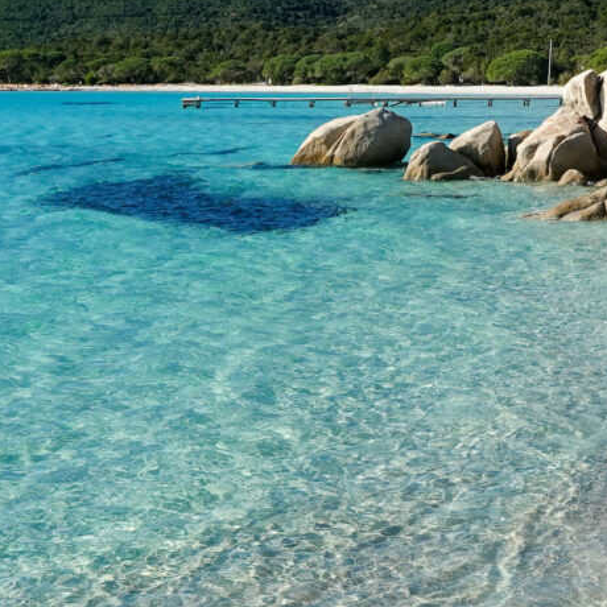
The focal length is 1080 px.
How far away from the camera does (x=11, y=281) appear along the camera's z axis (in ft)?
53.9

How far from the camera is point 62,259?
60.6 feet

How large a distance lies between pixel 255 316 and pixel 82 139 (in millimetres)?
36139

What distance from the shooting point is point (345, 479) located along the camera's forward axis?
776cm

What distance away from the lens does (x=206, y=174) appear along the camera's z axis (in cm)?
3229

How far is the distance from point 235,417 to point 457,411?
1.92 meters

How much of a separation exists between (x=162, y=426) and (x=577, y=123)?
804 inches

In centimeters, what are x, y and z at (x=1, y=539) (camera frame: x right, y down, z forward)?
(-190, 151, 699)

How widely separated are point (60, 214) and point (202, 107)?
2256 inches

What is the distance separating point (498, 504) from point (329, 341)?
5.13 metres

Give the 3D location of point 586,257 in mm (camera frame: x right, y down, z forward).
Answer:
(4518, -739, 16978)

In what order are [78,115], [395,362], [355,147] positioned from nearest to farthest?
[395,362]
[355,147]
[78,115]

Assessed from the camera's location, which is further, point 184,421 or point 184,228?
point 184,228

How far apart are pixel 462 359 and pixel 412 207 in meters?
13.1

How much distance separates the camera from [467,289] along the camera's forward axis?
14.8 m

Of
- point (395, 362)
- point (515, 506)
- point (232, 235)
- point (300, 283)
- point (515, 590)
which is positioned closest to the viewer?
point (515, 590)

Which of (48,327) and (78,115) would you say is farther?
(78,115)

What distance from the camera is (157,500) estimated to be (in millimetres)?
7507

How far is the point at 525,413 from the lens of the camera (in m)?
9.08

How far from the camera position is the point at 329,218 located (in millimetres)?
22751

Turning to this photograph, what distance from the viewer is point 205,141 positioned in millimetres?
45410

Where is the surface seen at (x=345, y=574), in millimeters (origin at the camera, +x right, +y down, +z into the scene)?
(241, 1597, 6245)

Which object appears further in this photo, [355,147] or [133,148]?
[133,148]
